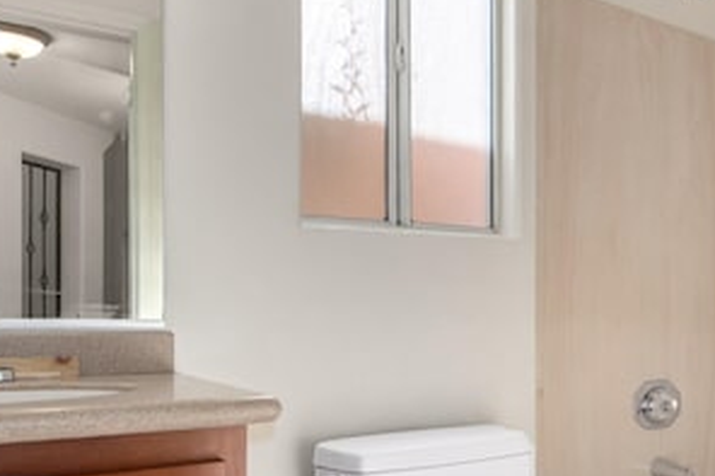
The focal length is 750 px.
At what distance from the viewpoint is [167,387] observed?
1.27 m

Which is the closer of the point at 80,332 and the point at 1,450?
the point at 1,450

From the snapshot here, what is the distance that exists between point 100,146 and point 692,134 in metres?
1.71

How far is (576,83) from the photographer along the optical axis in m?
2.13

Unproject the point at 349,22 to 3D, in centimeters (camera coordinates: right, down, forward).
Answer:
(0, -53, 199)

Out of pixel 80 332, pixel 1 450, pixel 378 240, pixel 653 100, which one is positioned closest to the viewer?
pixel 1 450

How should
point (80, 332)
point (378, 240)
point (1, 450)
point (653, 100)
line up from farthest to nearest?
point (653, 100) > point (378, 240) > point (80, 332) > point (1, 450)

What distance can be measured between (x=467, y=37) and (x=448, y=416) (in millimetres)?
1037

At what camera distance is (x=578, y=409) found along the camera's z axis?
203cm

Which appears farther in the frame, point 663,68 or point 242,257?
point 663,68

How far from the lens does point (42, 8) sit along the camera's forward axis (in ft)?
5.43

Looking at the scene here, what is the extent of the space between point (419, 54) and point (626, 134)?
664 mm

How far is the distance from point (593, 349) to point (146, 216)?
1.22m

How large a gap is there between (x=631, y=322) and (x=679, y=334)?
8.8 inches

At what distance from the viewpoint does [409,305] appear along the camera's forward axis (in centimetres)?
185

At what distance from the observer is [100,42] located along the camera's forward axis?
1.67 m

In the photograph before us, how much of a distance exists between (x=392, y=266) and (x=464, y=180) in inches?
15.5

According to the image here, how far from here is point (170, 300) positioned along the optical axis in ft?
5.30

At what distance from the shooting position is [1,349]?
58.6 inches

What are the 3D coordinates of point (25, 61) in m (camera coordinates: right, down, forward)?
(-0.61, -0.32, 1.63)

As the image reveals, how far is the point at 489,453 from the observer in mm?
1584

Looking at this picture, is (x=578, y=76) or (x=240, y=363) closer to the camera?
(x=240, y=363)

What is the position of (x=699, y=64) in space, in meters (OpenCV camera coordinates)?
(1.11, -0.57, 2.36)
